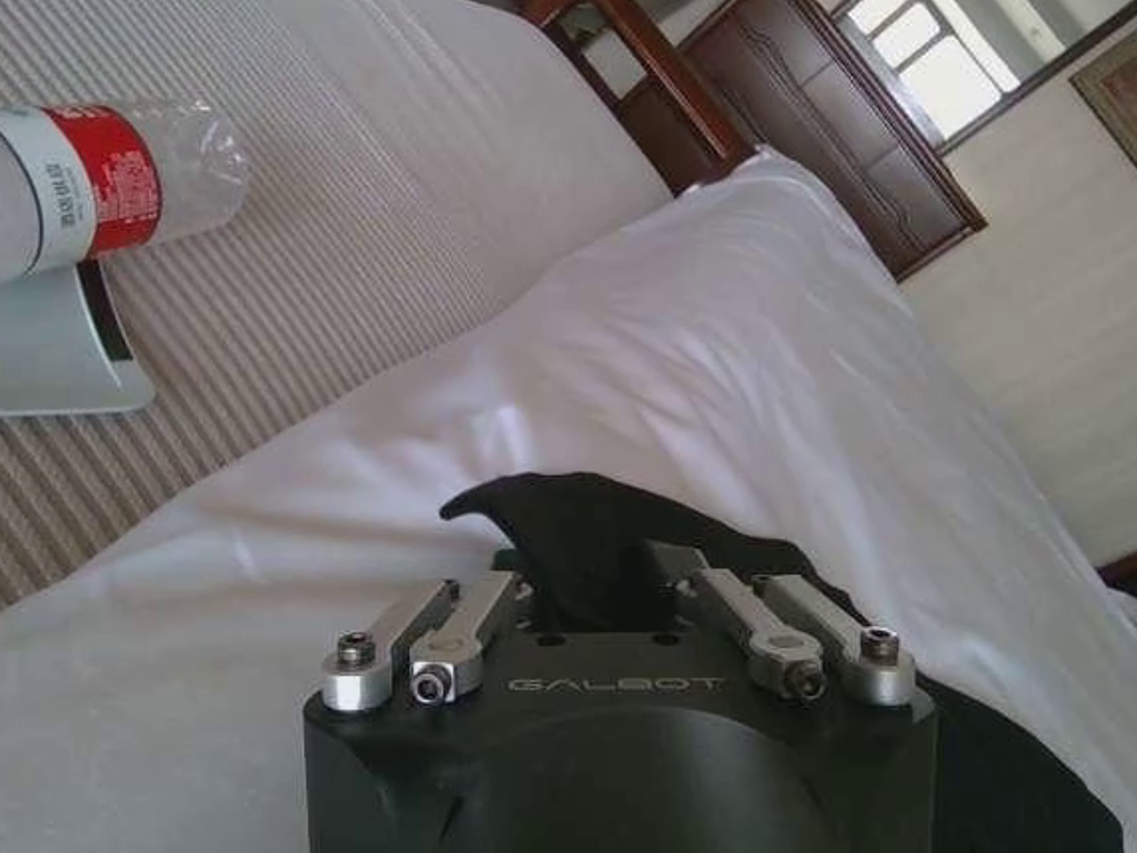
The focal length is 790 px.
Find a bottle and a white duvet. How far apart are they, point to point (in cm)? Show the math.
Bottle: at (22, 191), depth ~ 28.5 cm
White duvet: at (726, 356), depth ~ 40.8 cm
Difference across the image ~ 29.0 cm
Depth difference = 40.8 - 28.5 = 12.3 cm
Distance = sqrt(difference across the image**2 + depth difference**2) = sqrt(29.0**2 + 12.3**2) = 31.5 cm
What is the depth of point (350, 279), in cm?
50.9
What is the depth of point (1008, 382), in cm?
316.8
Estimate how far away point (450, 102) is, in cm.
81.9
